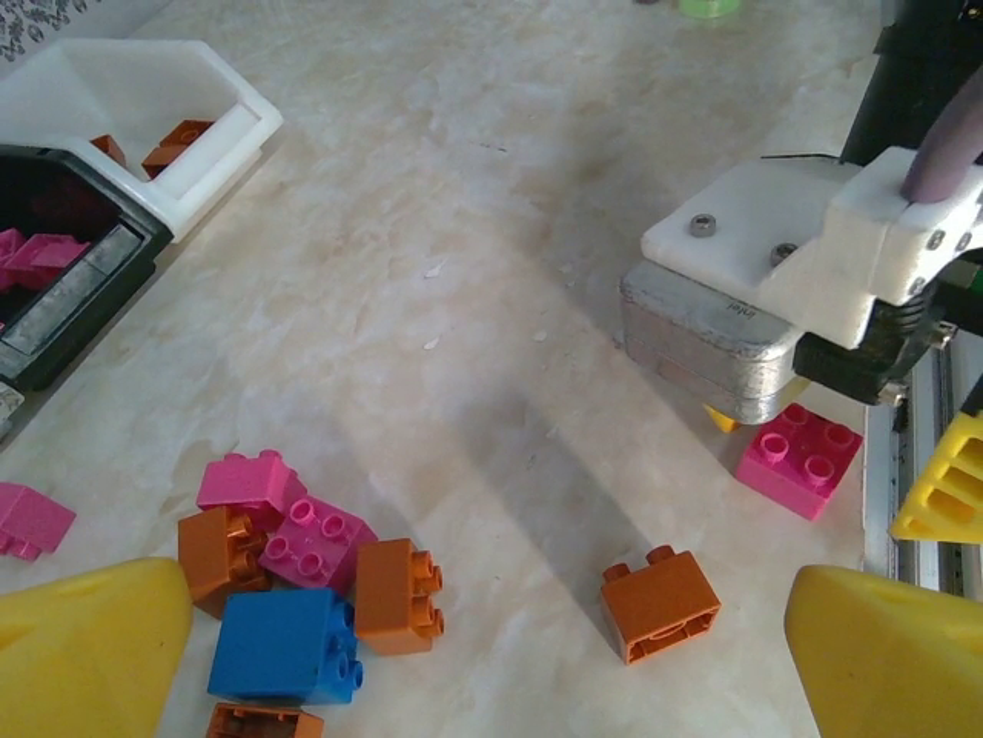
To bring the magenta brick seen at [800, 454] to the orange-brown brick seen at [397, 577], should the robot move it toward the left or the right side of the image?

Left

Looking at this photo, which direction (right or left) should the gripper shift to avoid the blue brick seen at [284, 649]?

Right

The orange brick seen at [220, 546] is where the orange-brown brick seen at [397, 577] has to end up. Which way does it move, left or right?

Left

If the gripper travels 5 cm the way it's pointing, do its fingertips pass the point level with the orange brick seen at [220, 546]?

No

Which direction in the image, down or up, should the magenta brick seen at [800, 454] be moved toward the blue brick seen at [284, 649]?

Down

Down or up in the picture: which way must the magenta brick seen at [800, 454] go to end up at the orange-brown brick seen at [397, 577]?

Down

